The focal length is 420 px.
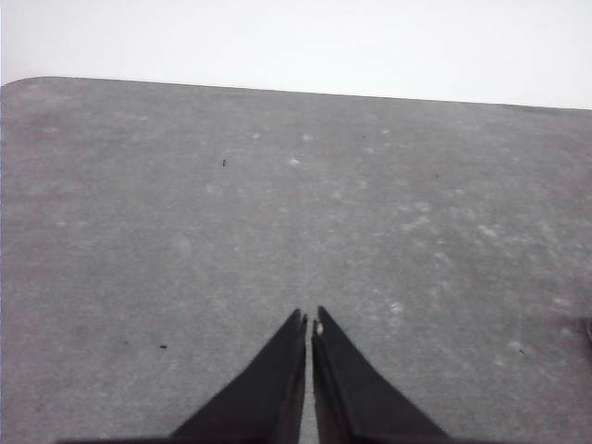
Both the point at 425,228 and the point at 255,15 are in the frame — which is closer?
the point at 425,228

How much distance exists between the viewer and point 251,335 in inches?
10.24

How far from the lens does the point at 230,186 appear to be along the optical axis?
41.5 centimetres

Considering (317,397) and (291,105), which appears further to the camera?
(291,105)

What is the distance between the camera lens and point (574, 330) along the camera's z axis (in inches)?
11.23

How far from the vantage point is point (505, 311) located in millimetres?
297

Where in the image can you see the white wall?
(370, 38)

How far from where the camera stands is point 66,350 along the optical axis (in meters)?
0.242

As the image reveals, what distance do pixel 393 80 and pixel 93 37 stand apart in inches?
18.29

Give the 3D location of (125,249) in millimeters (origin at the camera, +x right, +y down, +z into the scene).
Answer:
(-139, 21, 322)

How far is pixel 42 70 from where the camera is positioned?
661 mm

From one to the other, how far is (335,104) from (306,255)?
0.393 metres

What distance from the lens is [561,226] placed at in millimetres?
399

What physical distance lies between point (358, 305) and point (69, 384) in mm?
176

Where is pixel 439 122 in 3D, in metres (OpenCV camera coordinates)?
(0.194, -0.145, 0.619)

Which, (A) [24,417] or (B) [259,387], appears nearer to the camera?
(B) [259,387]

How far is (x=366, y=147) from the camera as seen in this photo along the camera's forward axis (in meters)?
0.524

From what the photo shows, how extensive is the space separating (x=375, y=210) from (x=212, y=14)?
1.384 ft
